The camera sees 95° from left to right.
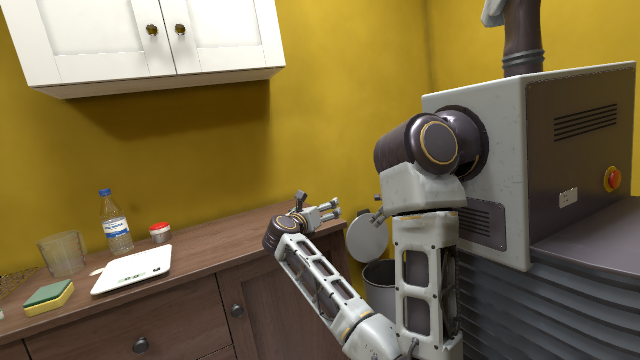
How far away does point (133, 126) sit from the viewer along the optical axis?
3.400ft

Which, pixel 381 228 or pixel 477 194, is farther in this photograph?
pixel 381 228

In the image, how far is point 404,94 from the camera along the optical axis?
1.522 meters

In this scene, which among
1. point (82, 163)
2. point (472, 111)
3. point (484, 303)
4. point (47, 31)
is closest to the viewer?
point (472, 111)

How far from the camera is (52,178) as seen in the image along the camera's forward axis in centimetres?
95.7

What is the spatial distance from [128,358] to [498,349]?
818mm

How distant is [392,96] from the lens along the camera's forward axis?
1492 mm

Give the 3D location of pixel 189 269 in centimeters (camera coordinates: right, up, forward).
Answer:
(-33.7, -23.1, 76.0)

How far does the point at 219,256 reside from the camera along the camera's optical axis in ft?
2.662

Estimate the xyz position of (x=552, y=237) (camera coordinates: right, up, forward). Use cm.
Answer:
(36.3, -9.0, 46.0)

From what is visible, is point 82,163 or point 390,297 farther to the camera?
point 390,297

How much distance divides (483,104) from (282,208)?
0.870m

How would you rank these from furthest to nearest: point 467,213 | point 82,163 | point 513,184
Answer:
point 82,163 → point 467,213 → point 513,184

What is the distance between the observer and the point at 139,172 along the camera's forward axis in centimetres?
105.9

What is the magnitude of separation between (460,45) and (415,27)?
25.2cm

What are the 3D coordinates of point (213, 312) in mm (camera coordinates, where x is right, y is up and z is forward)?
(-285, -354, 787)

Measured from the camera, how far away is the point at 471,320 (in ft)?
1.920

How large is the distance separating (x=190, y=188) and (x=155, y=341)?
55.4 cm

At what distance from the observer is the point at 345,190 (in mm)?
1434

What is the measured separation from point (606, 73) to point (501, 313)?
44.3 cm

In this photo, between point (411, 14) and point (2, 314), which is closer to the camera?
point (2, 314)

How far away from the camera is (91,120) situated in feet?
3.229

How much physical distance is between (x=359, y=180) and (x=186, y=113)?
82.2 cm
